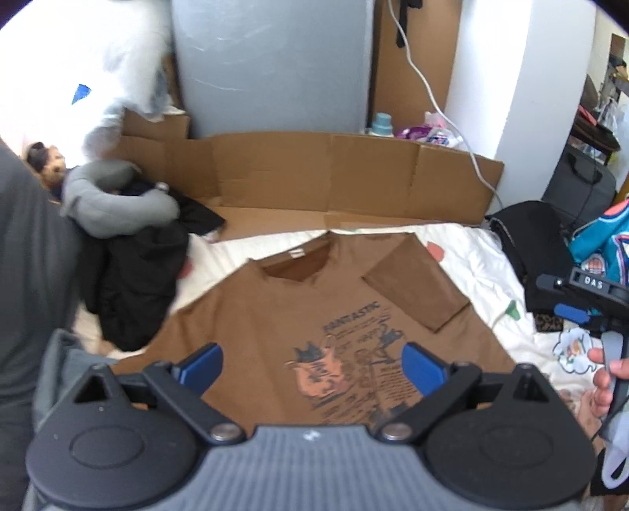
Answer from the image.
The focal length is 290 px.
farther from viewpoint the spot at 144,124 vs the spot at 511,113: the spot at 144,124
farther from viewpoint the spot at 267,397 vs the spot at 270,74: the spot at 270,74
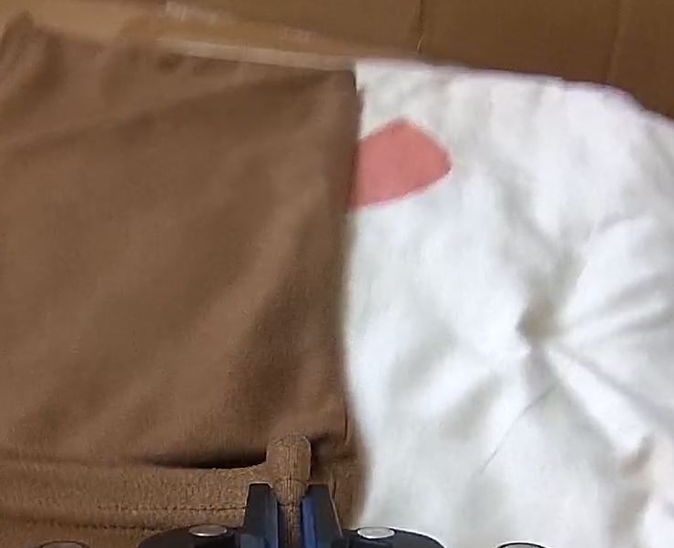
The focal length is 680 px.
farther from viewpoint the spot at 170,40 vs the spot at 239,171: the spot at 170,40
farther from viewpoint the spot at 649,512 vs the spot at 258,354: the spot at 258,354
